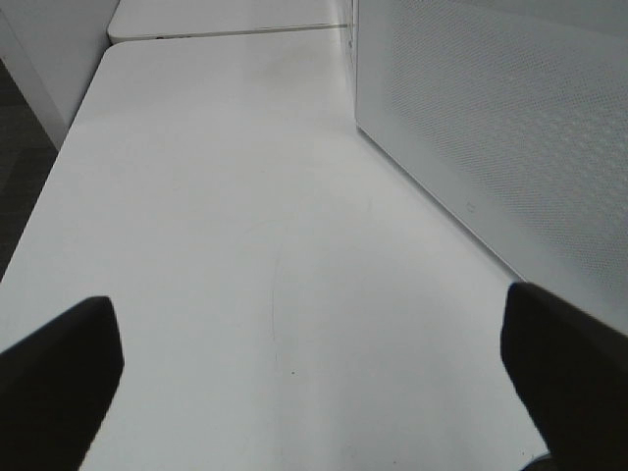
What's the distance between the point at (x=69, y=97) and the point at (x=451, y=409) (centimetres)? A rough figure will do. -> 54
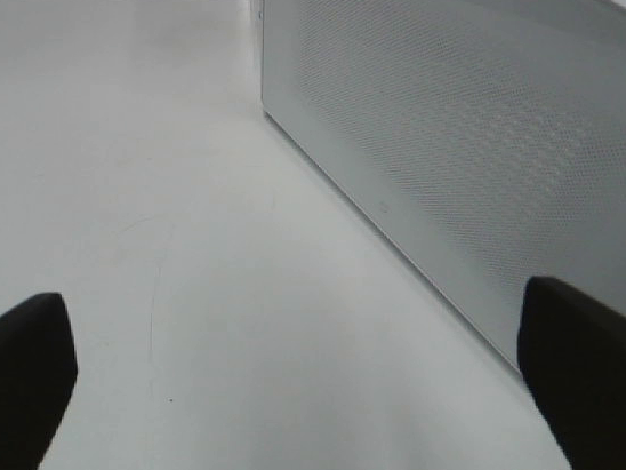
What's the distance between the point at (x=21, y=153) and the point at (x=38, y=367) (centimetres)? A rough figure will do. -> 45
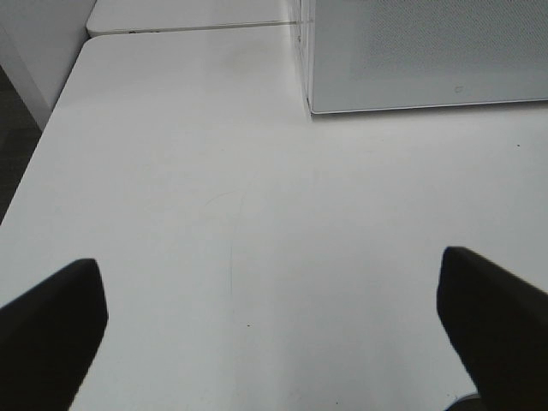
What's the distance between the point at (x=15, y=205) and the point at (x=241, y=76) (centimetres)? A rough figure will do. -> 33
